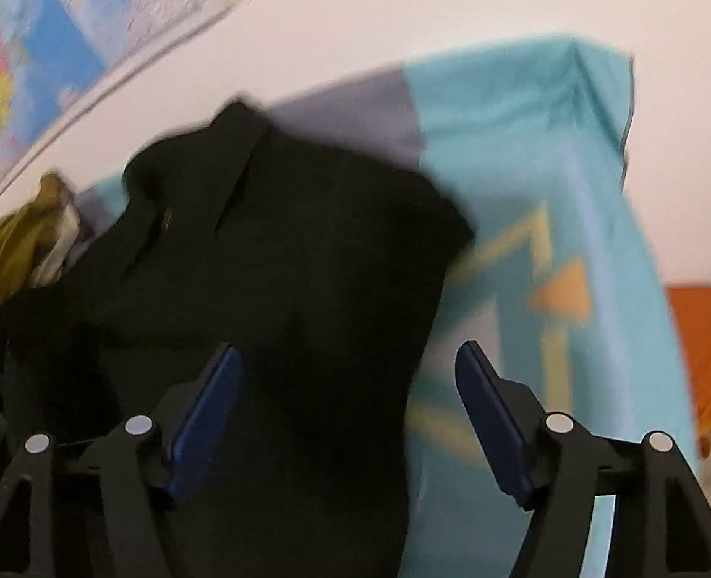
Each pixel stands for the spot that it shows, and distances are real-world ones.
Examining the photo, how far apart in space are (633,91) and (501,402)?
290 millimetres

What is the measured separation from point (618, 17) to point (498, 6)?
10.4cm

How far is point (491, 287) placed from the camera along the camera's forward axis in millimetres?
177

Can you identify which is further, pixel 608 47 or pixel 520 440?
pixel 608 47

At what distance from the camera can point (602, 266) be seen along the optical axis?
155mm

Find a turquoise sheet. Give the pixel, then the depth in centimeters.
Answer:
(541, 175), 19.8 centimeters

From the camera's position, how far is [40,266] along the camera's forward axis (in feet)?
1.204

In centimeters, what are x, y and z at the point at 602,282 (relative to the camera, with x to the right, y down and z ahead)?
(11.6, 0.0, 15.1)

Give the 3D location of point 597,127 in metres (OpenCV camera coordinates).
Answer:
(0.193, -0.122, 0.235)

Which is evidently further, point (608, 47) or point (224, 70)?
point (224, 70)

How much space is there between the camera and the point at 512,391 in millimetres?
88

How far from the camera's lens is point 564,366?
0.141m

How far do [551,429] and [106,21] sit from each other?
16.72 inches

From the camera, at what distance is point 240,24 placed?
0.245 m

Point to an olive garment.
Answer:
[7, 255]

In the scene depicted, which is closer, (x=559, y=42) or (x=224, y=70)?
(x=559, y=42)

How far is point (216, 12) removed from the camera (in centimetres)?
23.4

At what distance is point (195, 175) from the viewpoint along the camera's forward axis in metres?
0.274

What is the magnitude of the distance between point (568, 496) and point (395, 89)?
289 mm
